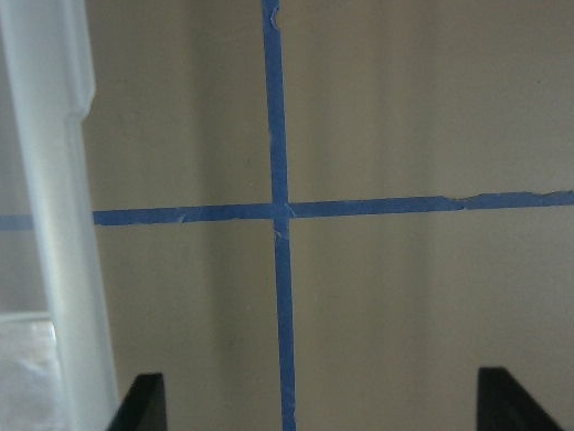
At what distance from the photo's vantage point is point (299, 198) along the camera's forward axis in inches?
12.60

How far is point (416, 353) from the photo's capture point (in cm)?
35.5

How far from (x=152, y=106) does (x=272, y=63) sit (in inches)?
2.97

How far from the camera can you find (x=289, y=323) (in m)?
0.346

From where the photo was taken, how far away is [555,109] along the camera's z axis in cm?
30.8

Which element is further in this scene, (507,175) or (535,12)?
(507,175)

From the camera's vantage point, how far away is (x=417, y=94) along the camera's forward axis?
0.994 feet

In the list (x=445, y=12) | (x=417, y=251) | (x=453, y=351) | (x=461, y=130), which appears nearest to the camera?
(x=445, y=12)

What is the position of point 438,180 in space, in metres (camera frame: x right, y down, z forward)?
(0.095, -0.022, 0.319)

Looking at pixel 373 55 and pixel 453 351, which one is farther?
pixel 453 351

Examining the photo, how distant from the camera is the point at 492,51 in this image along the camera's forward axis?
29.7cm

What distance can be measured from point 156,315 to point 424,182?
195mm

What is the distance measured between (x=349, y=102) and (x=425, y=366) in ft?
0.622

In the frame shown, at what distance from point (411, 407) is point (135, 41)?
30.4 centimetres

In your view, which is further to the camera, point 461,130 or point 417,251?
point 417,251

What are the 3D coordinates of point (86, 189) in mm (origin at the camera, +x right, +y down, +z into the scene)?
(-124, -16, 315)

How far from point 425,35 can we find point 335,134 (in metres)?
0.077

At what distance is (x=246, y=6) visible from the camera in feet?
0.938

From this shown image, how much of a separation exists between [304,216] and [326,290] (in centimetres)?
5.3

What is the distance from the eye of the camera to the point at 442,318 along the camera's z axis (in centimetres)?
34.8

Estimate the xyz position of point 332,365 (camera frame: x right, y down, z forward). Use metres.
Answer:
(0.031, 0.103, 0.356)

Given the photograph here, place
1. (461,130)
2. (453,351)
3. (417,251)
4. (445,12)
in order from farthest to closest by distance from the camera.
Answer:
(453,351) > (417,251) > (461,130) > (445,12)

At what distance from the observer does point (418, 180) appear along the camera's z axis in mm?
319
